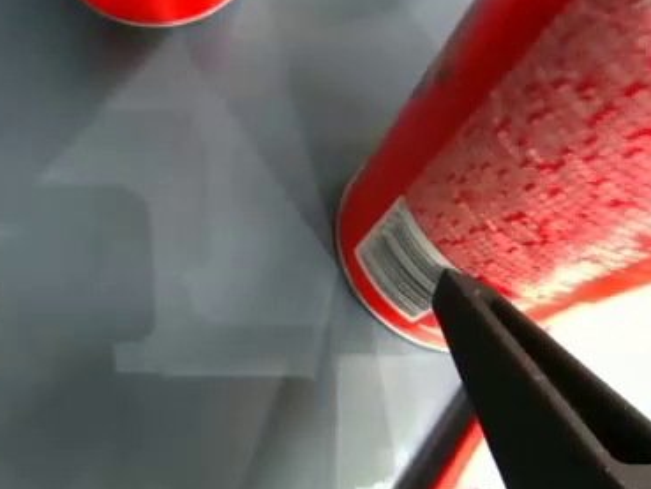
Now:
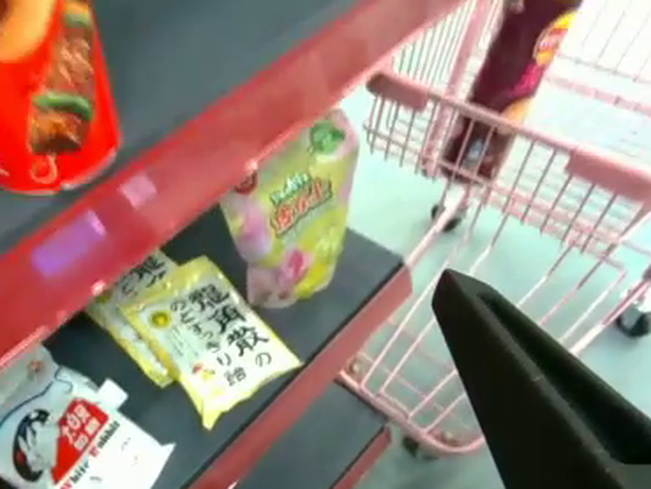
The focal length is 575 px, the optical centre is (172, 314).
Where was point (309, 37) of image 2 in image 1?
out of view
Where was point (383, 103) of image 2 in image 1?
out of view
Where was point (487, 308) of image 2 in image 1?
on the gripper
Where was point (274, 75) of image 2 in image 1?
out of view
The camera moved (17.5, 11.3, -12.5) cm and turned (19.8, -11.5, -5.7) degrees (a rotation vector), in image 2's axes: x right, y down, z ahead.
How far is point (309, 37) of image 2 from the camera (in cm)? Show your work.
In image 1: out of view, so can't triangulate
Estimated depth ~ 29.2 cm
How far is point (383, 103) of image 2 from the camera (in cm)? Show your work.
In image 1: out of view, so can't triangulate
Estimated depth ~ 62.8 cm
